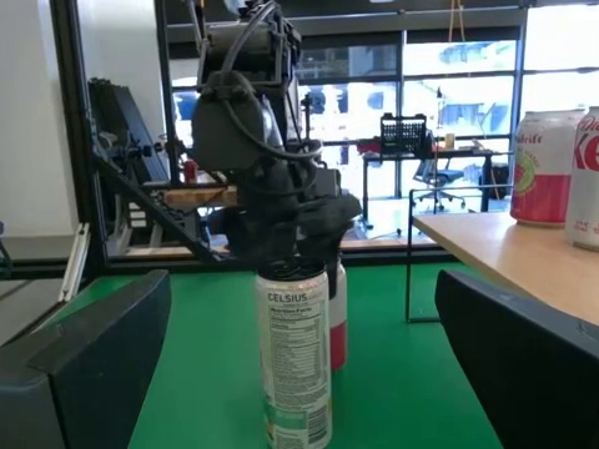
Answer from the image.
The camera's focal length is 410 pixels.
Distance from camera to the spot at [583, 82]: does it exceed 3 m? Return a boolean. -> true
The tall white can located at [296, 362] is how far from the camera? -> about 0.28 m
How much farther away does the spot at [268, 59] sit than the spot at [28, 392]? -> about 0.27 m
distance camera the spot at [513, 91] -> about 4.34 m
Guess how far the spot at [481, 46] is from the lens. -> about 4.26 m
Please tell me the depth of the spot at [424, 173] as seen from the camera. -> about 4.02 m
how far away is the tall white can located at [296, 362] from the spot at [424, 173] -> about 3.97 m
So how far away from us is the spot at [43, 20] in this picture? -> about 3.31 m
